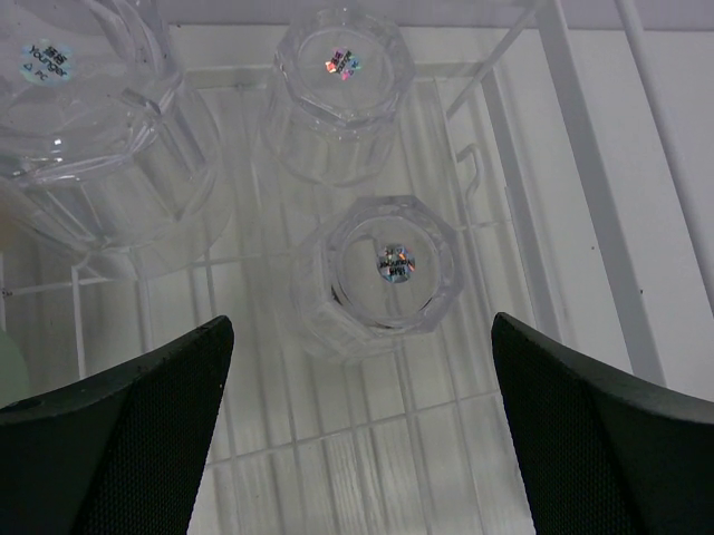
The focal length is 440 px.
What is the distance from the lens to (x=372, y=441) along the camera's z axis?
0.24 m

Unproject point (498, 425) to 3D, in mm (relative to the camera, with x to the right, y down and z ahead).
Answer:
(79, 91, 255)

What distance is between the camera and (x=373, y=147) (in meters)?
0.16

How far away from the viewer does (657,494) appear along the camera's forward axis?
65 millimetres

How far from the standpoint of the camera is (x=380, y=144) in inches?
6.54

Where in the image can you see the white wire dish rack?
(470,226)

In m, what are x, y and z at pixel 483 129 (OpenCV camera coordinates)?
(0.081, -0.095, 0.294)

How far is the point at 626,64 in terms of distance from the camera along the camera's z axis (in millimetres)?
340

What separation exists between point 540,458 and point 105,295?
21.0 cm

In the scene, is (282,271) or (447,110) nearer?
(282,271)

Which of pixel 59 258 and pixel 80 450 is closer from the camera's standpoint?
pixel 80 450

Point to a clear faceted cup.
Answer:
(385, 268)

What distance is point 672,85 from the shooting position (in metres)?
0.35

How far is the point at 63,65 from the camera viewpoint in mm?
110

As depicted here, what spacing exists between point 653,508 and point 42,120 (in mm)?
149

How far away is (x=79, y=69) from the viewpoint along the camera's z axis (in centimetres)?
11.0

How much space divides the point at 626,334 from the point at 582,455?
10.5cm

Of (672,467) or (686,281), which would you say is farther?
(686,281)

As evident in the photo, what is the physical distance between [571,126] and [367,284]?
0.388ft
